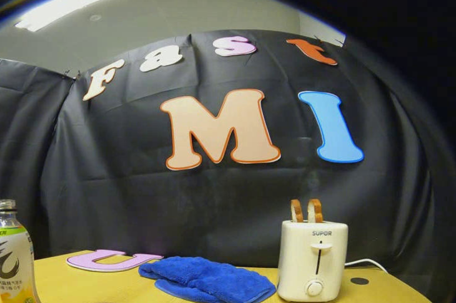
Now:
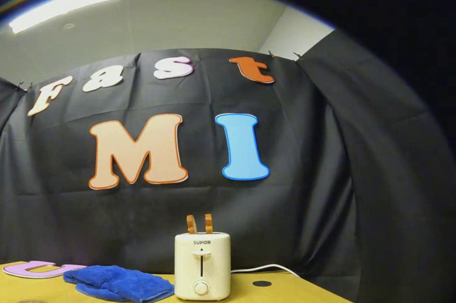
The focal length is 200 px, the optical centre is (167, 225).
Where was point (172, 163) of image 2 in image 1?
[262, 141]
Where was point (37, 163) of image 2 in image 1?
[101, 146]
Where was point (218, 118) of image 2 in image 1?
[301, 95]
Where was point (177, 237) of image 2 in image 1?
[287, 226]
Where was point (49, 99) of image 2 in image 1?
[103, 82]
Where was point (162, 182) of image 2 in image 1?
[252, 161]
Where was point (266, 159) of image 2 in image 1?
[358, 141]
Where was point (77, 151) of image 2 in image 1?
[148, 130]
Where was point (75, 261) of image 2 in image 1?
[149, 250]
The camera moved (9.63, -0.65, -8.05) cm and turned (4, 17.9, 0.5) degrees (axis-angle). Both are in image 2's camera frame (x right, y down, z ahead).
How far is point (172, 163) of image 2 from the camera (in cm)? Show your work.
In image 1: (262, 141)
Lens distortion: too large to triangulate
Depth by eye: about 69.1 cm
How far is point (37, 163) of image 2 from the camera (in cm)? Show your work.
In image 1: (101, 146)
Lens distortion: too large to triangulate
Depth by eye: about 82.2 cm
